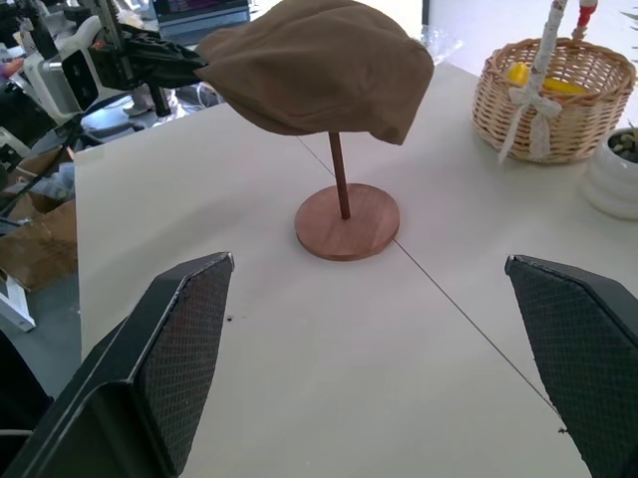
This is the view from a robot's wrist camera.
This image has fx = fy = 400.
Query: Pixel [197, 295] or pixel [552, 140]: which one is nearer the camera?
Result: pixel [197, 295]
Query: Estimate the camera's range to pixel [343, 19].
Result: 34.0 cm
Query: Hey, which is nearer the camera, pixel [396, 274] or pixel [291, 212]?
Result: pixel [396, 274]
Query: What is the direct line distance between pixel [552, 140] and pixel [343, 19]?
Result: 35.8 cm
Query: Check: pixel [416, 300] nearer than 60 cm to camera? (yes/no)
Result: yes
